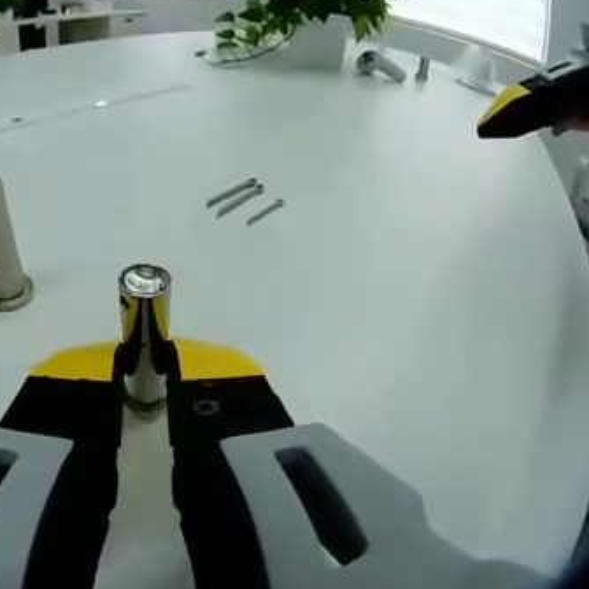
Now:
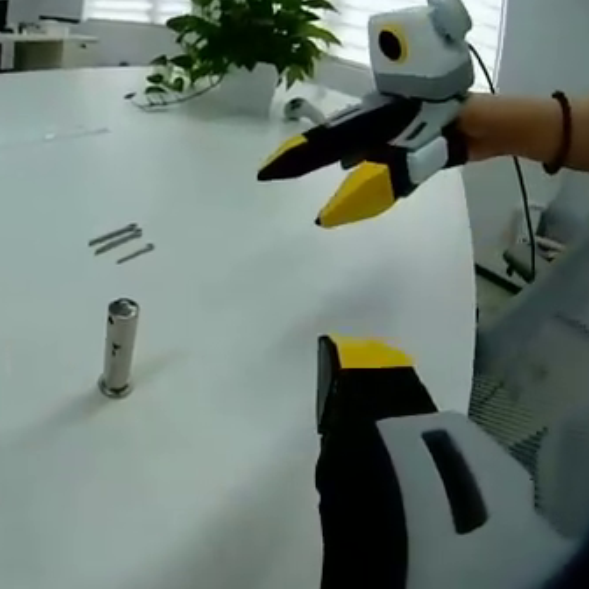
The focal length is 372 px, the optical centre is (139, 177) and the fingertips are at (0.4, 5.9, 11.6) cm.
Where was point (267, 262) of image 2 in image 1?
[403, 214]
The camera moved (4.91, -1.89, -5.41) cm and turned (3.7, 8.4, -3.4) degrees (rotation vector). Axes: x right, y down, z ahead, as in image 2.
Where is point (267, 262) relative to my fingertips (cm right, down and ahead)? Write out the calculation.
In image 1: (403, 214)
Lens distortion: too large to triangulate
Estimated depth ≈ 30.5 cm
Right of the camera ≈ 11.1 cm
Down from the camera ≈ 7.4 cm
From the fingertips = (right, down, depth) - fingertips = (11.1, 7.4, 30.5) - (0.4, 5.9, 11.6) = (10.7, 1.5, 18.9) cm
Between the fingers? no
